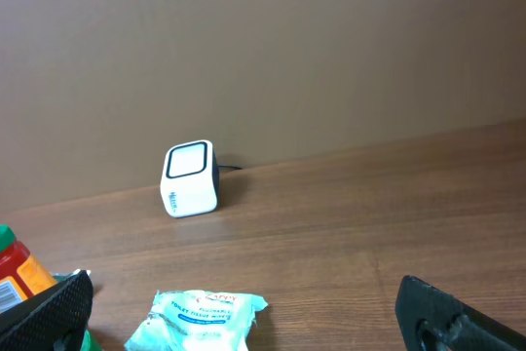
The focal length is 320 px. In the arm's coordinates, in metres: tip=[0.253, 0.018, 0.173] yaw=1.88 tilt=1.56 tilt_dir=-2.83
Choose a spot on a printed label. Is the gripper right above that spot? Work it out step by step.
Printed label: pixel (36, 277)
Going straight down, the gripper lands: below the picture
Error right in the picture ≈ -0.215 m
Error up in the picture ≈ 0.145 m
Picture right, in the arm's axes = (cos(yaw), sin(yaw)) = (cos(1.88), sin(1.88)) = (-0.304, 0.953)
Picture up, in the arm's axes = (-sin(yaw), cos(yaw)) = (-0.953, -0.304)
Move = error right · picture right + error up · picture up = -0.215 · (-0.304, 0.953) + 0.145 · (-0.953, -0.304) = (-0.073, -0.249) m
Goal = tip + move = (0.253, 0.018) + (-0.073, -0.249) = (0.180, -0.231) m
Length of the move = √((-0.073)² + (-0.249)²) = 0.259 m
Lined up (within 0.02 m)? 0.259 ≥ 0.02, so no
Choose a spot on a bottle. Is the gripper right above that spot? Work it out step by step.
Bottle: pixel (8, 274)
Going straight down, the gripper lands: below the picture
Error right in the picture ≈ -0.221 m
Error up in the picture ≈ 0.132 m
Picture right, in the arm's axes = (cos(yaw), sin(yaw)) = (cos(1.88), sin(1.88)) = (-0.304, 0.953)
Picture up, in the arm's axes = (-sin(yaw), cos(yaw)) = (-0.953, -0.304)
Move = error right · picture right + error up · picture up = -0.221 · (-0.304, 0.953) + 0.132 · (-0.953, -0.304) = (-0.059, -0.251) m
Goal = tip + move = (0.253, 0.018) + (-0.059, -0.251) = (0.194, -0.233) m
Length of the move = √((-0.059)² + (-0.251)²) = 0.258 m
Lined up (within 0.02 m)? 0.258 ≥ 0.02, so no
